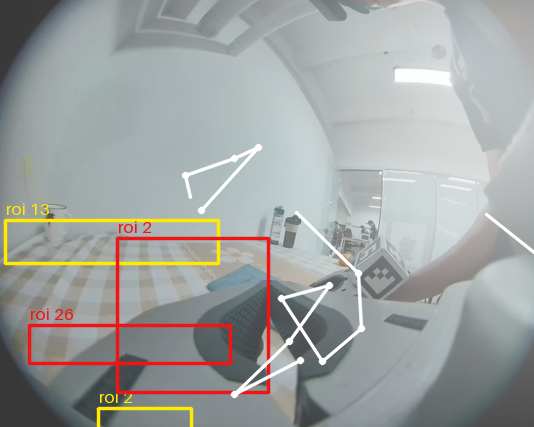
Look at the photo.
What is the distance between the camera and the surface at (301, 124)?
1184 mm
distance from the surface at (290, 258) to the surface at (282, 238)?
320 mm
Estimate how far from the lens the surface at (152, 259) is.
294 mm
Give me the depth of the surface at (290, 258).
612 mm
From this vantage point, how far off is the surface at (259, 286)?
97 mm
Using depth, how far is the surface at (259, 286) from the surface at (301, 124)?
1508 mm
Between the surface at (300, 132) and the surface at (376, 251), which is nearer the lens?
the surface at (376, 251)
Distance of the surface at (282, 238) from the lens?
930 mm
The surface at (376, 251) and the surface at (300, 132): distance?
1366 mm
